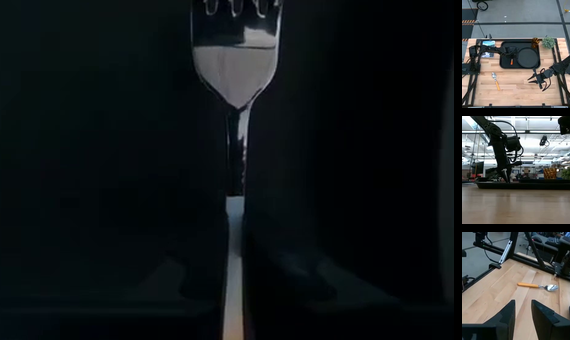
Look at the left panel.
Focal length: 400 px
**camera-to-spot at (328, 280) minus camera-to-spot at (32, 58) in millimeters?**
That's about -33 millimeters.

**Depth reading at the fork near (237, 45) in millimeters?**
Approximately 98 millimeters.

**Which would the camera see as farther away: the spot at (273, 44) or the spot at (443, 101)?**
The spot at (443, 101) is the more distant one.

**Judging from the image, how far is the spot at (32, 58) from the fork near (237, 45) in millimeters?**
54 millimeters

